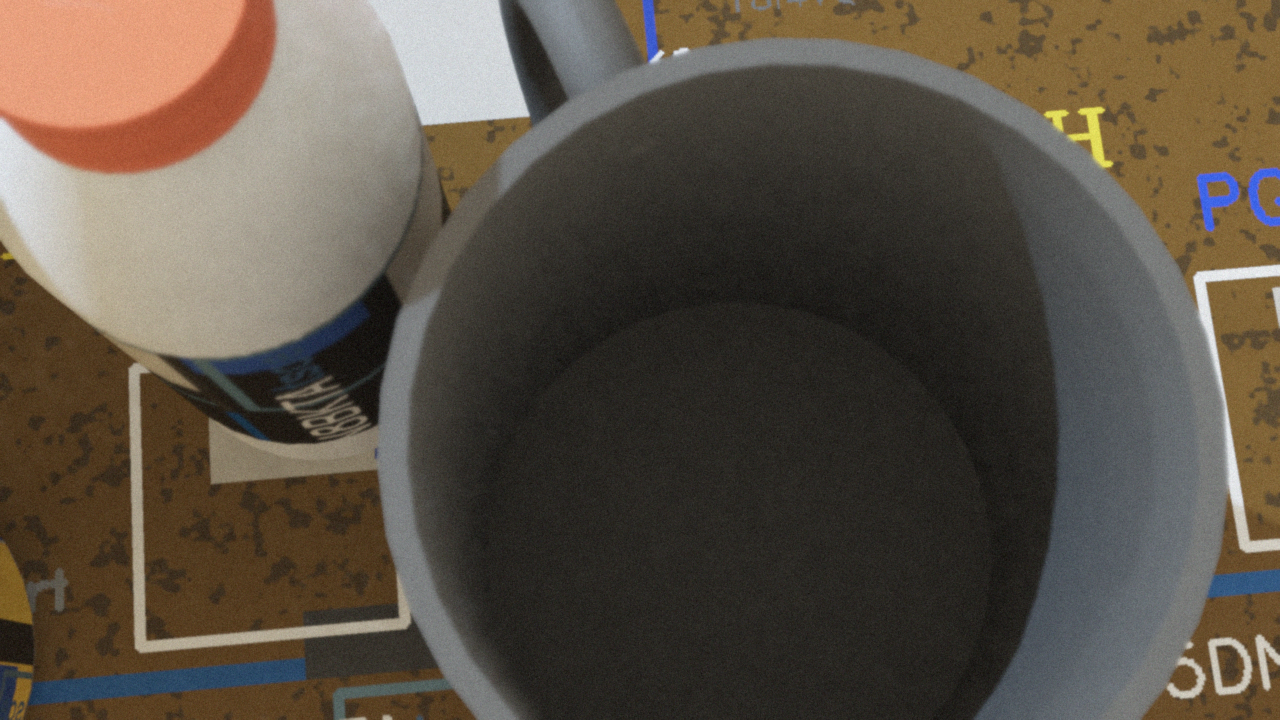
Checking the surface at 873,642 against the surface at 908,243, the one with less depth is the surface at 908,243.
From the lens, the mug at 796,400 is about 0.269 m away.
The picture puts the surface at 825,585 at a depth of 0.263 m.
